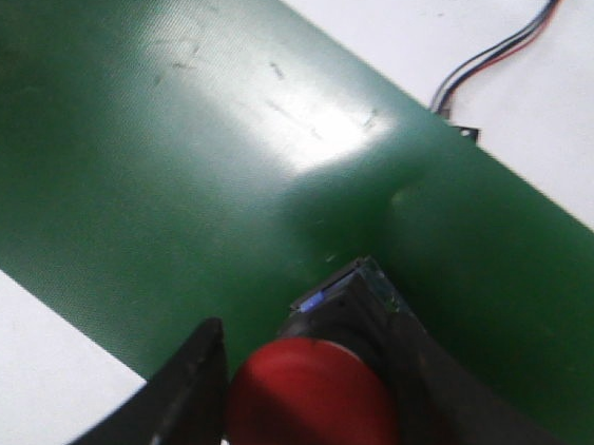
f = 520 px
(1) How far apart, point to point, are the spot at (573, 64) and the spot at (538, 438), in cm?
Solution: Best guess: 23.3cm.
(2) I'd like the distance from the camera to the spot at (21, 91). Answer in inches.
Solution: Estimated at 8.1in.
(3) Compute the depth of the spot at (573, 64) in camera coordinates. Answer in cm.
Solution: Estimated at 25.1cm.
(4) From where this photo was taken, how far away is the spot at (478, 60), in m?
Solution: Close to 0.254m.
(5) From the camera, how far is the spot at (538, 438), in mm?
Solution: The camera is 70mm from the spot at (538, 438).
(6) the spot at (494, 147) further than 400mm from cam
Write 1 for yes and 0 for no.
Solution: 0
